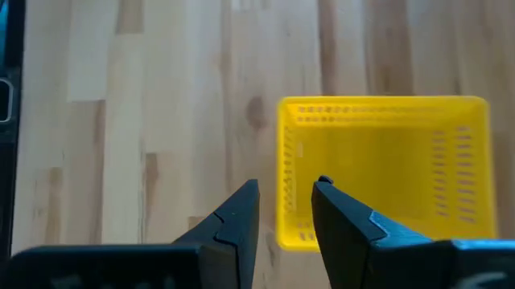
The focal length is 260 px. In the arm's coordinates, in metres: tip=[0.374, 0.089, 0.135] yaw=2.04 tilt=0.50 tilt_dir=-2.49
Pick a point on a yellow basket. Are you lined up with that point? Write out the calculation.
Yellow basket: at (399, 147)
Going straight down, the gripper lands at: (287, 184)
Gap right in the picture ≈ 0.104 m
Gap up in the picture ≈ 0.035 m
Picture right, in the arm's axes = (cos(yaw), sin(yaw)) = (cos(2.04), sin(2.04)) = (-0.452, 0.892)
Picture up, in the arm's axes = (-sin(yaw), cos(yaw)) = (-0.892, -0.452)
Move = gap right × picture right + gap up × picture up = 0.104 × (-0.452, 0.892) + 0.035 × (-0.892, -0.452) = (-0.078, 0.077) m
New position = tip + move = (0.374, 0.089) + (-0.078, 0.077) = (0.296, 0.166) m
Length of the move = √((-0.078)² + 0.077²) = 0.110 m
Lined up (within 0.02 m)? 0.110 ≥ 0.02, so no
